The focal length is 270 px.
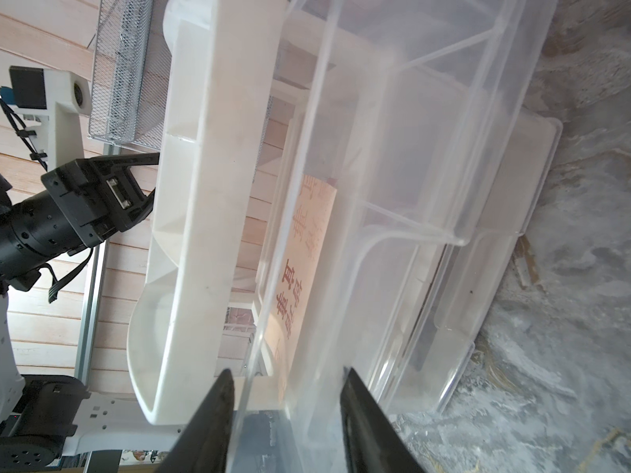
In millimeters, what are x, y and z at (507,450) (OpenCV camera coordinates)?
(132, 139, 200)

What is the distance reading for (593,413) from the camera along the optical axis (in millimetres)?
169

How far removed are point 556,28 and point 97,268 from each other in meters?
0.889

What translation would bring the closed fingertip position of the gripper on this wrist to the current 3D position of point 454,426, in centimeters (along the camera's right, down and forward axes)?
(12.2, 9.7, 13.8)

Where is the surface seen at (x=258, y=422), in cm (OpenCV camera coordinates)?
(-5.0, 15.1, 22.8)

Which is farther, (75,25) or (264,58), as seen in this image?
(75,25)

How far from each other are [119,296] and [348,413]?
2.702ft

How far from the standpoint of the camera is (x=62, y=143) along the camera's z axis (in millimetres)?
212

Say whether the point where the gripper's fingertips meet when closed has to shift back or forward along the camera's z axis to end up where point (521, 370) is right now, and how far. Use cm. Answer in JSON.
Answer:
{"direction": "forward", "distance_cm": 10.6}

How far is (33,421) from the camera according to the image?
305mm

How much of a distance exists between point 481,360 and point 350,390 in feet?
0.621

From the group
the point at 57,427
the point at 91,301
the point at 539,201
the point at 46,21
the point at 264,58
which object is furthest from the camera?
the point at 91,301

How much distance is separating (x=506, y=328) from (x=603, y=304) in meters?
0.056

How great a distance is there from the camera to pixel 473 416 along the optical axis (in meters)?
0.223

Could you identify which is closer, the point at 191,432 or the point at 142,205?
the point at 191,432

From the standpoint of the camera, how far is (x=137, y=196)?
0.237 metres

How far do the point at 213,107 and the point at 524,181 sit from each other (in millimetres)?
231

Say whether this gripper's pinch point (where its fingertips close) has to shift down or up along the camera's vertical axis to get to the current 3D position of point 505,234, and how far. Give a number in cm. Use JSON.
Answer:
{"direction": "up", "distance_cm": 5.1}

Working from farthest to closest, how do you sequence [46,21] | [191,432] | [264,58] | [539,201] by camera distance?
1. [46,21]
2. [539,201]
3. [264,58]
4. [191,432]

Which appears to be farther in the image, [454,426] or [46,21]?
[46,21]

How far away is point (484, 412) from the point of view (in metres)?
0.216

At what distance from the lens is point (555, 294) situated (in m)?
0.193

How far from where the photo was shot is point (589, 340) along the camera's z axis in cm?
17.5

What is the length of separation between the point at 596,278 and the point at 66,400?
578 mm

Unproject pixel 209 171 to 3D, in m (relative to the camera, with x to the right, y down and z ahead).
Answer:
(-0.036, -0.020, 0.086)

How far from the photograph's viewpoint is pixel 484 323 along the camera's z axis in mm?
228

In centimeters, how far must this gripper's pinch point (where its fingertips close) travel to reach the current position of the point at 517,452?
19.5
